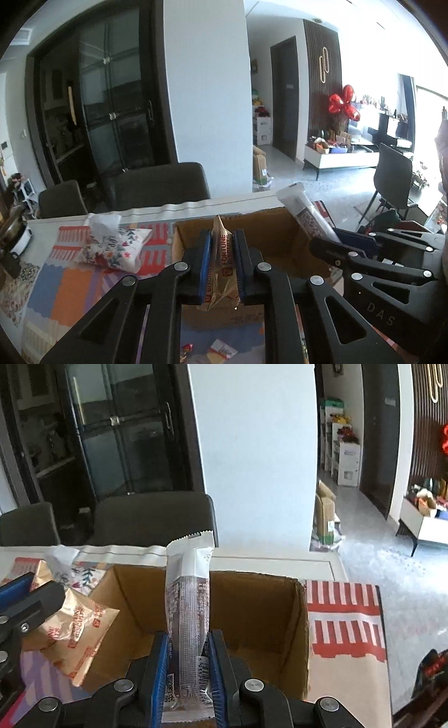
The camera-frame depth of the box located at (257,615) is 11.5 in.
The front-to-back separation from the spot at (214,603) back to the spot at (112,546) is 13.2 in.
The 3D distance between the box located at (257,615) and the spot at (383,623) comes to 10.8 in.
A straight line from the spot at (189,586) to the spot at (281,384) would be 47.1 in long.
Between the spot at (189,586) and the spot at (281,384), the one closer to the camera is the spot at (189,586).
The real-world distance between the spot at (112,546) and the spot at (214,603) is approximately 17.5 in.
